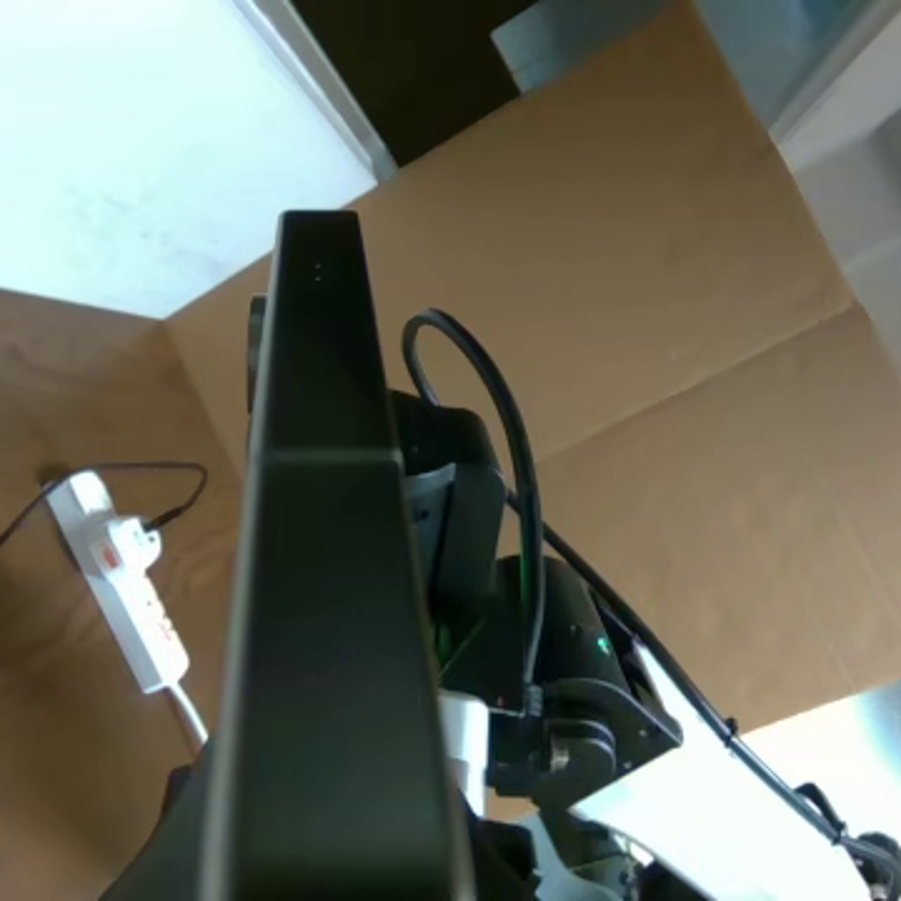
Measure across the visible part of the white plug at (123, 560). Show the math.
Physical size ~ 20.4 cm
Opposite edges: (79, 473), (181, 674)
Apparent size = sqrt((181 - 79)**2 + (674 - 473)**2) = 225 px
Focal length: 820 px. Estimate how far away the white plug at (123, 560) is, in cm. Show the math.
Depth = focal length * physical size / apparent size = 820 * 20.4 / 225 = 74.3 cm
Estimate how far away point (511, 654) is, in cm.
27.5
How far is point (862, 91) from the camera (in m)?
2.146
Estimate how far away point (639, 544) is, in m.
0.961
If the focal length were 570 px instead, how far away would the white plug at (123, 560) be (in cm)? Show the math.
Depth = focal length * physical size / apparent size = 570 * 20.4 / 225 = 51.7 cm
